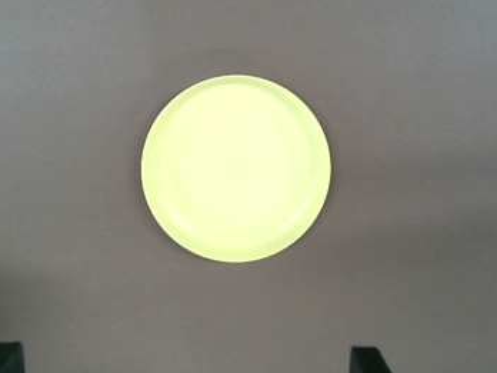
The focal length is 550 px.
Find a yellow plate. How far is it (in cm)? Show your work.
Position in the image: (236, 153)
Edge pixels: (142, 169), (330, 169)
Size in pixels = 330 - 142 = 188 px
True size ≈ 18.5 cm
Distance = focal length × true size / size in pixels = 550 × 18.5 / 188 = 54.1 cm
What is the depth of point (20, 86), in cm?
53.9
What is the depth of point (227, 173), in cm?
54.9
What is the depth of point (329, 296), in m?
0.57
